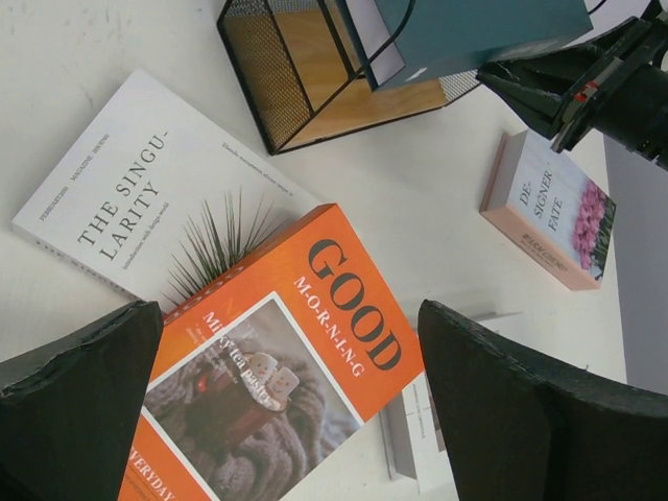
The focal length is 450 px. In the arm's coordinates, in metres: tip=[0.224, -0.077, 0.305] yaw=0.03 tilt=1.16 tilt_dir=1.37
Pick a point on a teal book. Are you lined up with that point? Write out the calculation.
Teal book: pixel (461, 33)
Going straight down, the gripper lands at: (139, 340)
Error right in the image ≈ 0.188 m
Error up in the image ≈ 0.230 m
Image right, in the arm's axes = (cos(yaw), sin(yaw)) = (cos(0.03), sin(0.03)) = (1.000, 0.030)
Image up, in the arm's axes = (-sin(yaw), cos(yaw)) = (-0.030, 1.000)
Move = error right × image right + error up × image up = 0.188 × (1.000, 0.030) + 0.230 × (-0.030, 1.000) = (0.181, 0.236) m
Goal = tip + move = (0.224, -0.077) + (0.181, 0.236) = (0.405, 0.159) m
Distance to move = √(0.181² + 0.236²) = 0.297 m
Lined up (within 0.02 m)? 0.297 ≥ 0.02, so no
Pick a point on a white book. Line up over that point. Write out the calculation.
White book: pixel (415, 448)
Going straight down, the gripper lands at: (139, 340)
Error right in the image ≈ 0.271 m
Error up in the image ≈ -0.104 m
Image right, in the arm's axes = (cos(yaw), sin(yaw)) = (cos(0.03), sin(0.03)) = (1.000, 0.030)
Image up, in the arm's axes = (-sin(yaw), cos(yaw)) = (-0.030, 1.000)
Move = error right × image right + error up × image up = 0.271 × (1.000, 0.030) + (-0.104) × (-0.030, 1.000) = (0.274, -0.096) m
Goal = tip + move = (0.224, -0.077) + (0.274, -0.096) = (0.498, -0.173) m
Distance to move = √(0.274² + (-0.096)²) = 0.290 m
Already lined up (within 0.02 m)? 0.290 ≥ 0.02, so no
